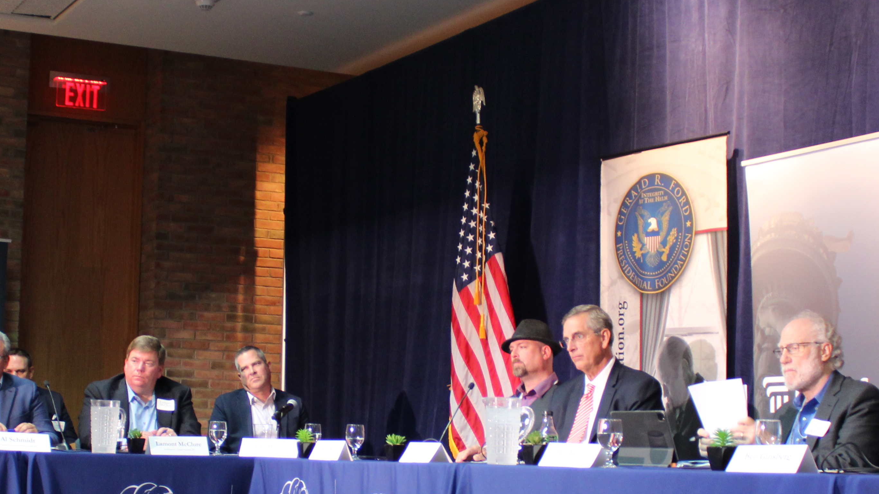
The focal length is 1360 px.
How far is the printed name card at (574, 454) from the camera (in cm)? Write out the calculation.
Opposite edges: (542, 454), (601, 456)
Actual span ~ 17.9 cm
Apparent span = sqrt((601 - 542)**2 + (456 - 454)**2) = 59 px
Depth = focal length * actual span / apparent span = 1360 * 17.9 / 59 = 412.6 cm
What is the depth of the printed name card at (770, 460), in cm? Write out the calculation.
Opposite edges: (725, 467), (816, 467)
Actual span ~ 23.1 cm
Apparent span = 816 - 725 = 91 px
Depth = focal length * actual span / apparent span = 1360 * 23.1 / 91 = 345.2 cm
